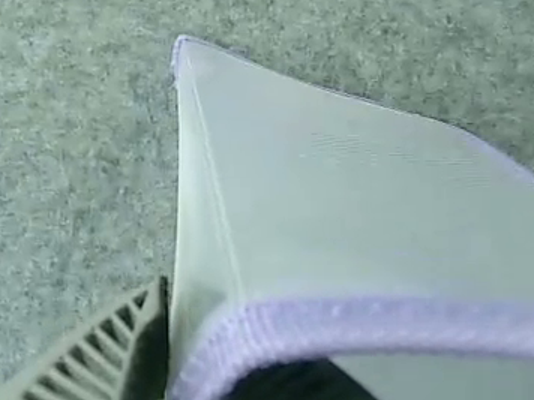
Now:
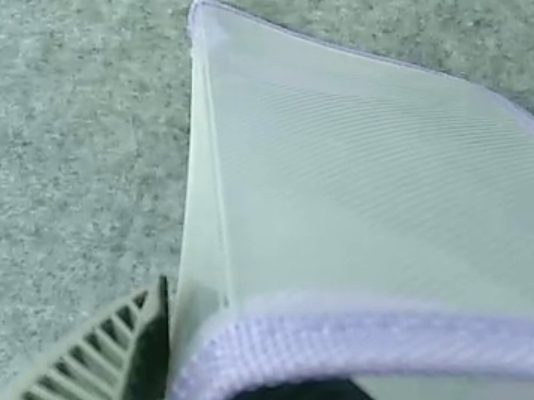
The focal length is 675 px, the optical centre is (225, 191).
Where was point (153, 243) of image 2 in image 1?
[93, 274]
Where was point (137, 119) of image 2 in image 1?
[66, 155]
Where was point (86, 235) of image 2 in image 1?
[26, 274]
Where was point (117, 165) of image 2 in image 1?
[52, 202]
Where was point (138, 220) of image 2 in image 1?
[77, 254]
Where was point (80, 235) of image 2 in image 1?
[20, 275]
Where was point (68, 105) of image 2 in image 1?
out of view
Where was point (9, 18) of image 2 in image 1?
out of view
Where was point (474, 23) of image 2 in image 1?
[381, 32]
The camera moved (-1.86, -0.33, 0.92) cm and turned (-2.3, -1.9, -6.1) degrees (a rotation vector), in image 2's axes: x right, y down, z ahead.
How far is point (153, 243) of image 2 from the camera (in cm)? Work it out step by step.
Match in image 1: (93, 274)
Lens distortion: small
Corrected for the turn = (93, 274) rotated by (2.3, 1.9, 6.1) degrees = (110, 233)
Shift in x = 110 - 153 = -43 px
Pixels from centre = 110 - 225 = -115 px
Depth = (focal length × move right - pixels from centre × move ahead) / shift = (675 × (-1.86) - (-115) × 0.92) / (-43) = (-1255.5 - (-105.8)) / (-43) = -1149.7 / (-43) = 26.7 cm
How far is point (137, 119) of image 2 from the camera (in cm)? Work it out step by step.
Match in image 1: (66, 155)
Lens distortion: small
Corrected for the turn = (66, 155) rotated by (2.3, 1.9, 6.1) degrees = (95, 113)
Shift in x = 95 - 137 = -42 px
Pixels from centre = 95 - 225 = -130 px
Depth = (focal length × move right - pixels from centre × move ahead) / shift = (675 × (-1.86) - (-130) × 0.92) / (-42) = (-1255.5 - (-119.6)) / (-42) = -1135.9 / (-42) = 27.0 cm
